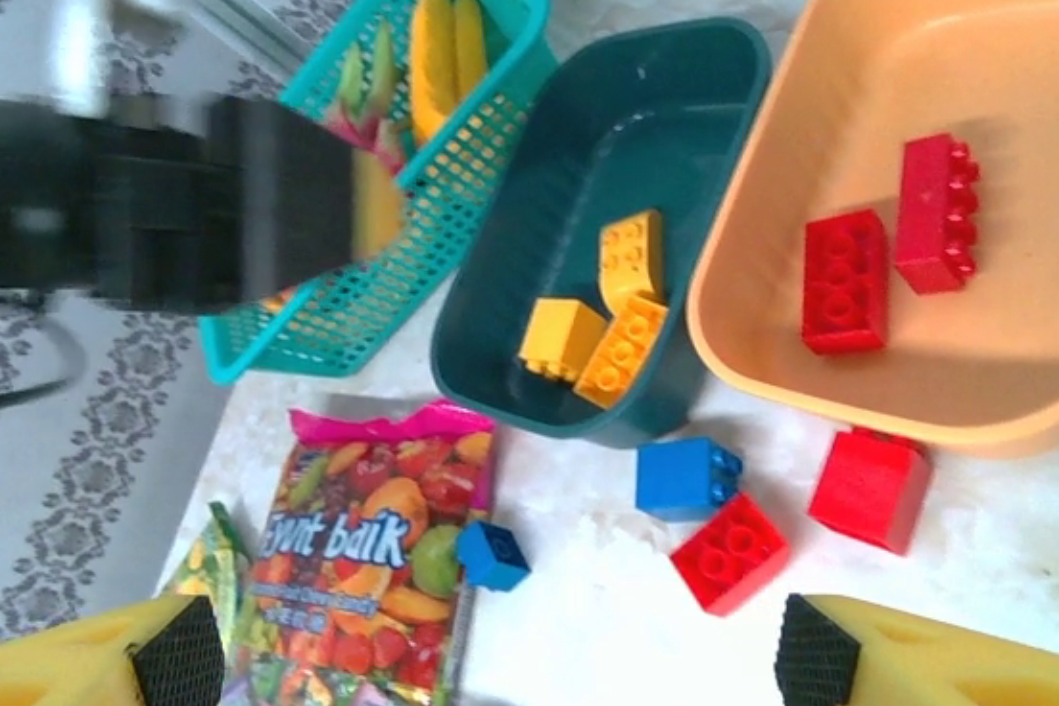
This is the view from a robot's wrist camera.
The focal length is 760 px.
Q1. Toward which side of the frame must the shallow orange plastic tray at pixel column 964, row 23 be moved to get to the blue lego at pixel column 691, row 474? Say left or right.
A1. left

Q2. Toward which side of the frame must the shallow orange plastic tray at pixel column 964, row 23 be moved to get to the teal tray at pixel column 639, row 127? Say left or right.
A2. left

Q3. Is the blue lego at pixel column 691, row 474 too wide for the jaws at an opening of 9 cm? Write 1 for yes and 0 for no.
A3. 0

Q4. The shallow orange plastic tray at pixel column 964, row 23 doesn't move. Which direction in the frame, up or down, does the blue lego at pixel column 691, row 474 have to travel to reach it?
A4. up

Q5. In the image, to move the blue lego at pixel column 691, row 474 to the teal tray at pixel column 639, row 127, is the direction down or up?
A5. up

